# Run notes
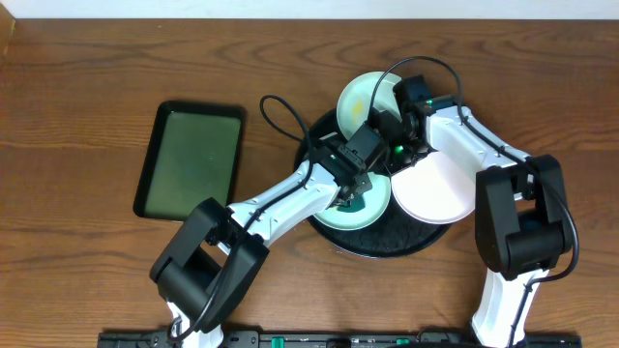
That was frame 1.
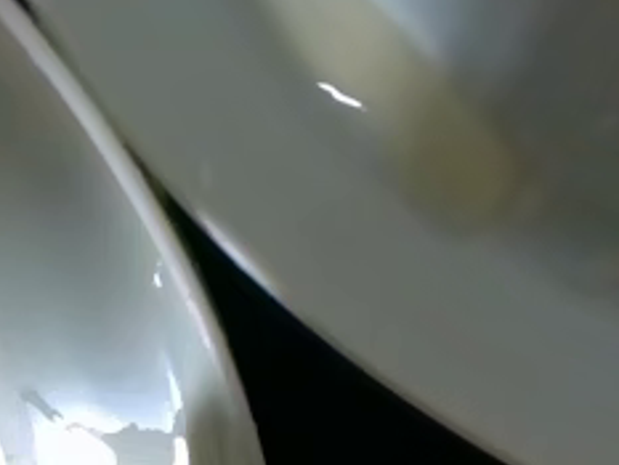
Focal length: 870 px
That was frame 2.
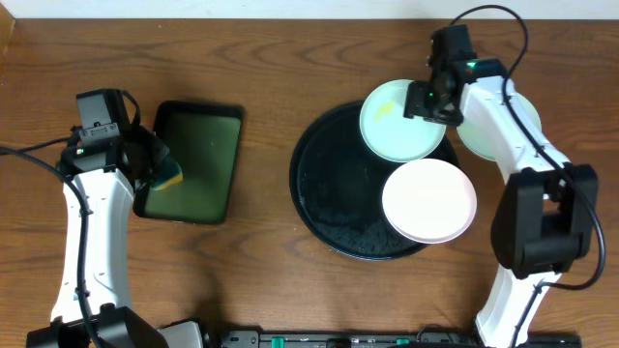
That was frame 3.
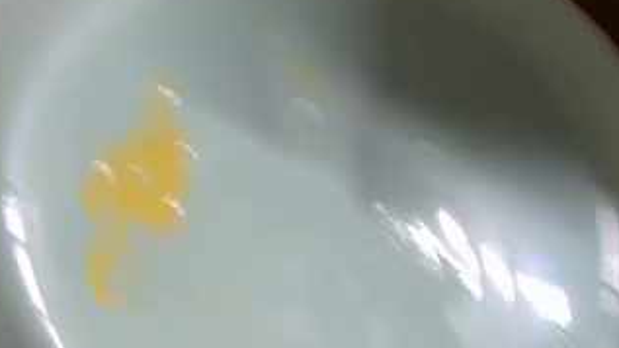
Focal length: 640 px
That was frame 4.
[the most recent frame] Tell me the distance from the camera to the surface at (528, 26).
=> 15cm
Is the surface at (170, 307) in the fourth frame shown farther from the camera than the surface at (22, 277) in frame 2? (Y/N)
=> Y
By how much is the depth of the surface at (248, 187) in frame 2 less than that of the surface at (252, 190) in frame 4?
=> 9cm
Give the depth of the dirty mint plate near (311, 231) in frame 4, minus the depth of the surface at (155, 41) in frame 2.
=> 9cm
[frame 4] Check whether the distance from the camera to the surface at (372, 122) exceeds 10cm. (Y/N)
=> Y
